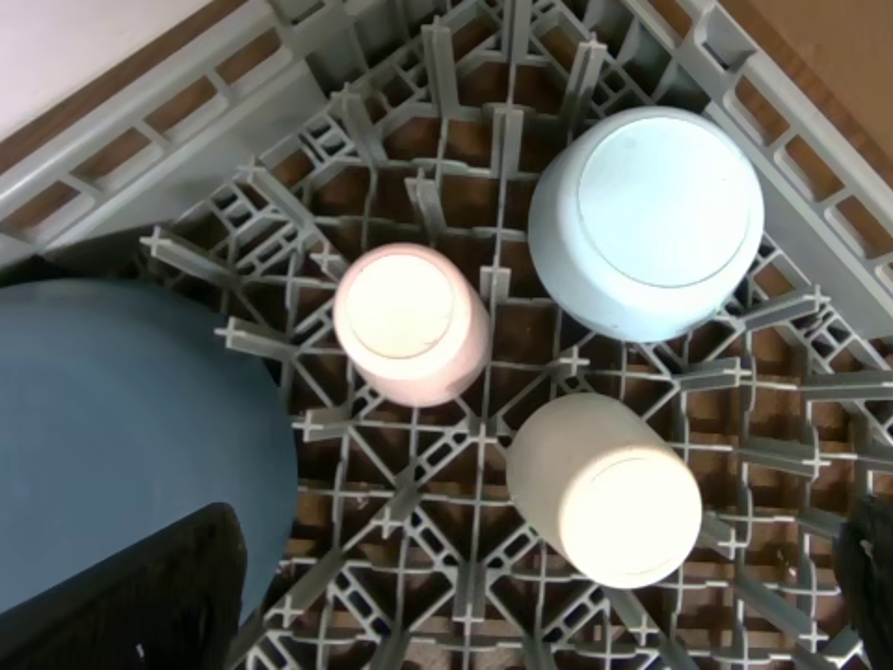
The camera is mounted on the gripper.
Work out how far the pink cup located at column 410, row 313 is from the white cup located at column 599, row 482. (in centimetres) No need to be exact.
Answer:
Around 10 cm.
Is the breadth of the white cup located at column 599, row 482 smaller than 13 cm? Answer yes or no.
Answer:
Yes
